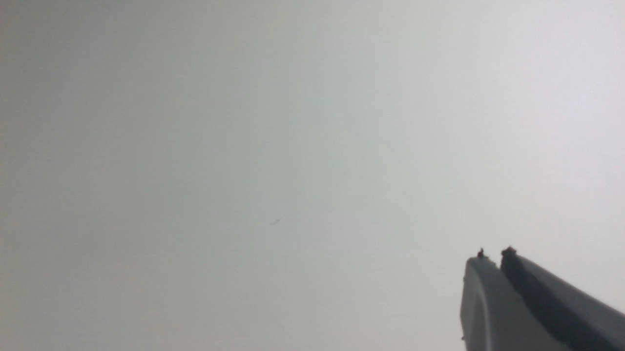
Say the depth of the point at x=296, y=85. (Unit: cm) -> Around 38.8 centimetres.
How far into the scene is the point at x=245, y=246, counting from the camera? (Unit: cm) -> Around 37.3 centimetres.
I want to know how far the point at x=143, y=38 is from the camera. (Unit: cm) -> Around 38.2 centimetres.
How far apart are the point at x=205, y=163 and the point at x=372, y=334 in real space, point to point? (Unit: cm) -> Around 20.3 centimetres.
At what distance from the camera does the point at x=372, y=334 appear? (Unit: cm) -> Around 37.5 centimetres.
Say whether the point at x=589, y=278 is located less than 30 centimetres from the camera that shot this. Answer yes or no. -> No.
